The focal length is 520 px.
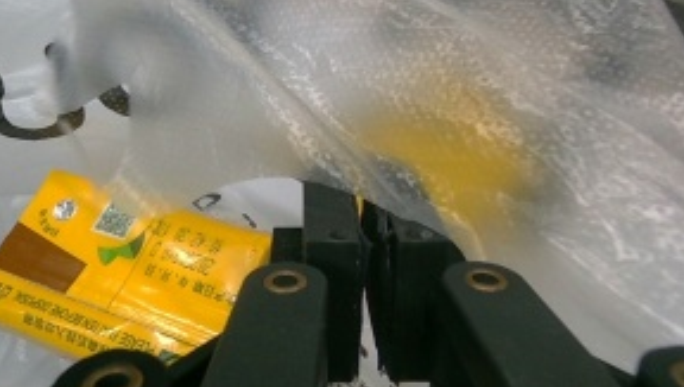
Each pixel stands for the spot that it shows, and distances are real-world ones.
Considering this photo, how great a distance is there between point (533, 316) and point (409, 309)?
2.0 cm

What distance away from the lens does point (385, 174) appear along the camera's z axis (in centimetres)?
10.1

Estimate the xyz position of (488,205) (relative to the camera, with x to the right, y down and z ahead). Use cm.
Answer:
(3.3, 0.3, 11.9)

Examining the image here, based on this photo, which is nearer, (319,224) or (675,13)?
(319,224)

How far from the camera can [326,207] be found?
0.292ft

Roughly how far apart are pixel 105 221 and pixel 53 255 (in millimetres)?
13

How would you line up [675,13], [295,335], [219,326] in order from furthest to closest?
1. [675,13]
2. [219,326]
3. [295,335]

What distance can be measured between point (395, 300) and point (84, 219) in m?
0.081

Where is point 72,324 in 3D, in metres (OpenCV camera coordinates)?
(-0.057, 0.028, 0.107)

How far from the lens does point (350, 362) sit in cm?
7.9

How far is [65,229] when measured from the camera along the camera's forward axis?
0.392 ft

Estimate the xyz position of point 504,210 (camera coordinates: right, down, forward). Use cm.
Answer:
(3.7, 0.4, 12.0)

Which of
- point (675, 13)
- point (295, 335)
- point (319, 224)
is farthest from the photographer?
point (675, 13)

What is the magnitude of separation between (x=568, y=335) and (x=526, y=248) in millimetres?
61

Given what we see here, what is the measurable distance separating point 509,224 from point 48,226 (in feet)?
0.355

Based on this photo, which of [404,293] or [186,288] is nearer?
[404,293]

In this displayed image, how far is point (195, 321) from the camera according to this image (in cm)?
10.7

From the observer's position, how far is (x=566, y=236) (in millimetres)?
119

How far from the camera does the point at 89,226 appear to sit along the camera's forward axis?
119 millimetres

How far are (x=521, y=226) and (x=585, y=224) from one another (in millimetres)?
14

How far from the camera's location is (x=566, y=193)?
11.9 cm

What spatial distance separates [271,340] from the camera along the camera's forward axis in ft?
0.195

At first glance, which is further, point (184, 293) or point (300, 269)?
point (184, 293)
